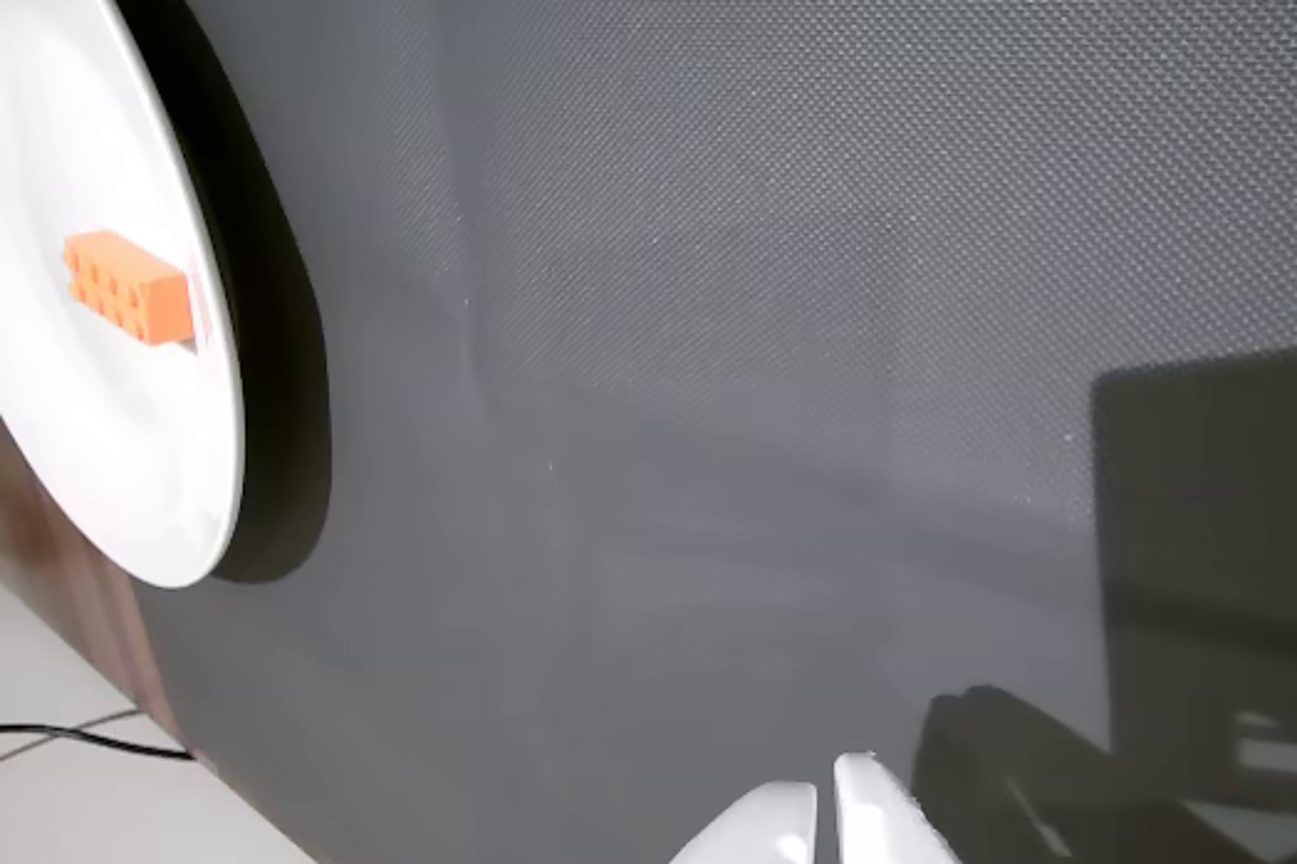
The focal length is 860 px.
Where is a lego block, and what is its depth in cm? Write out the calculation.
Pixel: (129, 288)
Endpoints: (110, 321), (150, 253)
Size in pixels = sqrt((150 - 110)^2 + (321 - 253)^2) = 79 px
Actual size ≈ 2.0 cm
Depth = focal length * actual size / size in pixels = 860 * 2.0 / 79 = 21.8 cm
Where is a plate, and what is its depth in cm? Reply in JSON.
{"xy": [100, 469], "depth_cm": 28.3}
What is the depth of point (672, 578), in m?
0.147
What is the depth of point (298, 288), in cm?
19.3
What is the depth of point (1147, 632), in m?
0.102
